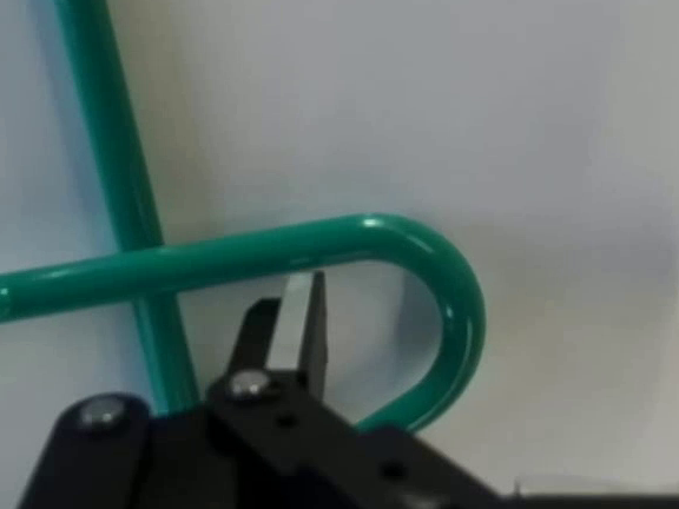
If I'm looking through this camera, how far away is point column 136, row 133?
Roughly 15 centimetres.
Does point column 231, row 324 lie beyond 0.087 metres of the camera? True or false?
true
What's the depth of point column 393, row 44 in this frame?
I'd say 15 centimetres.
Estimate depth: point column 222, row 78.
The camera is 15 centimetres from point column 222, row 78.
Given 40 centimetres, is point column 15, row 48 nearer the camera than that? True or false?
true
